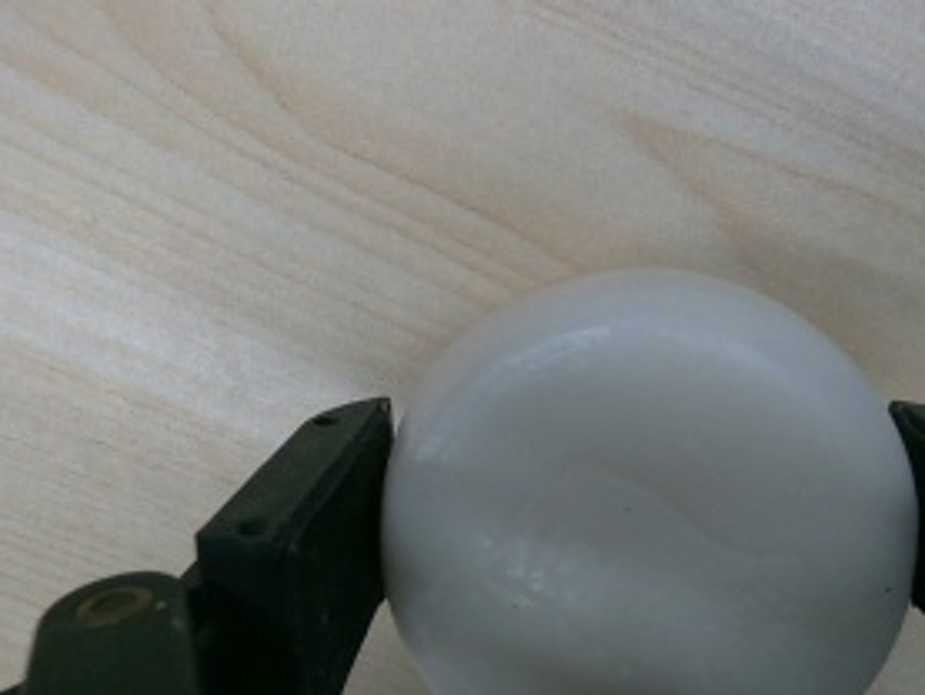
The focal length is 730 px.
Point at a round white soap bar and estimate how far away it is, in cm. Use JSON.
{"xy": [649, 509], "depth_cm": 7.8}
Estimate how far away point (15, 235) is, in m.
0.11
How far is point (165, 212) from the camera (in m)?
0.11
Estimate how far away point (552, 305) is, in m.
0.08
